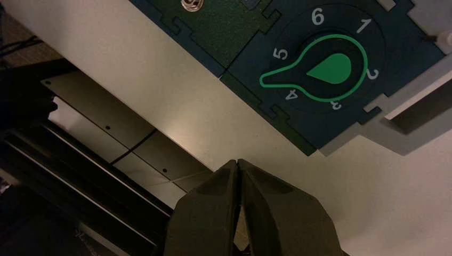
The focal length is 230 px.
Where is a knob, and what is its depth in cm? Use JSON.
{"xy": [319, 72], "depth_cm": 14.1}
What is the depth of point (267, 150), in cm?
29.9
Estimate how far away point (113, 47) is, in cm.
28.4
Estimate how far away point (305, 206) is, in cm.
7.6
